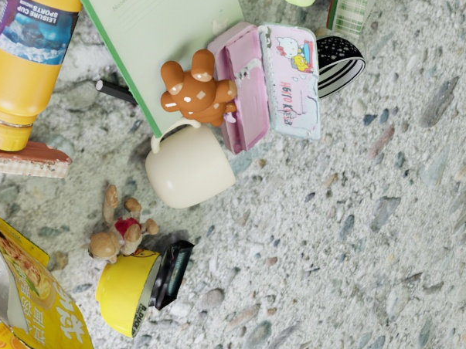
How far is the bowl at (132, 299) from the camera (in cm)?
97.5
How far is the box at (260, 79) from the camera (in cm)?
93.5
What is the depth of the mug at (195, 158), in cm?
93.1
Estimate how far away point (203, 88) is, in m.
0.829
